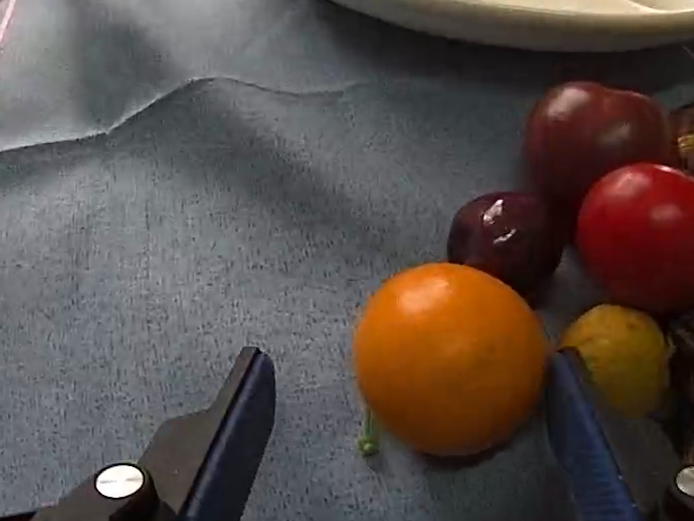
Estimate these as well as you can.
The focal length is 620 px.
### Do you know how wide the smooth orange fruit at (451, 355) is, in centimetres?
I'd say 3.7 cm.

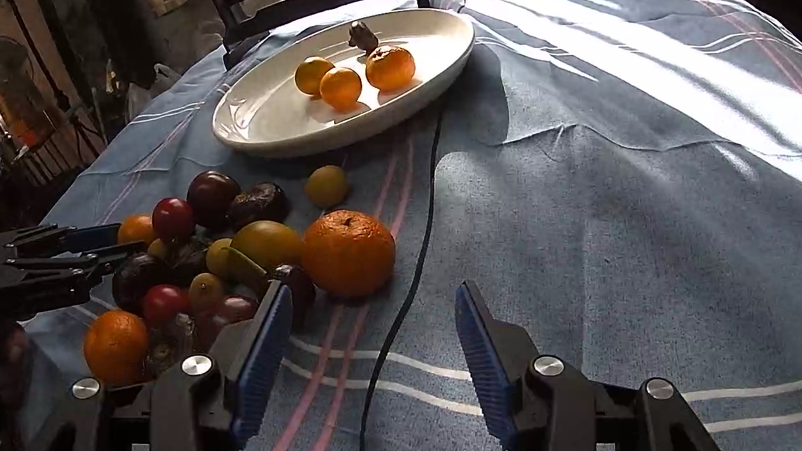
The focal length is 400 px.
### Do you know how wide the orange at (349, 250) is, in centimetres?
I'd say 4.2 cm.

